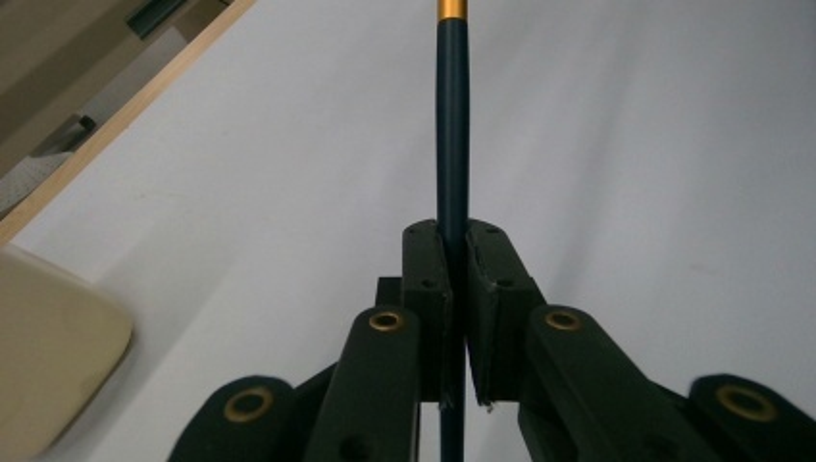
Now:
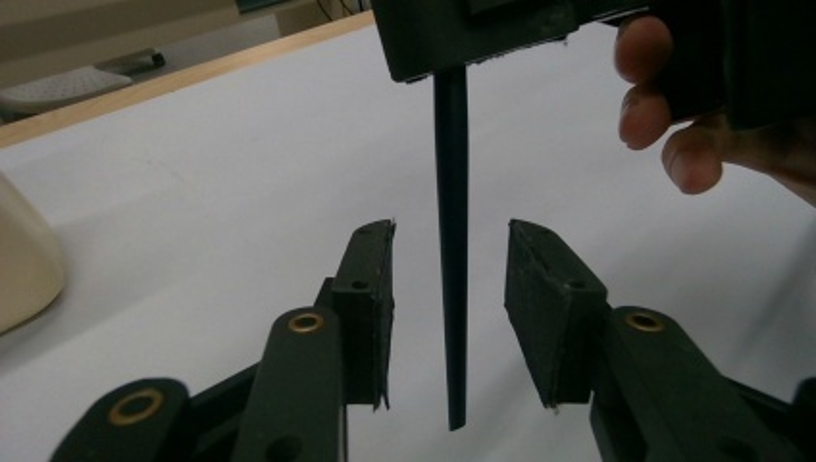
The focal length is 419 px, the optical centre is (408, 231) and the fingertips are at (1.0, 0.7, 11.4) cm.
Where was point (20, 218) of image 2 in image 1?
[70, 276]
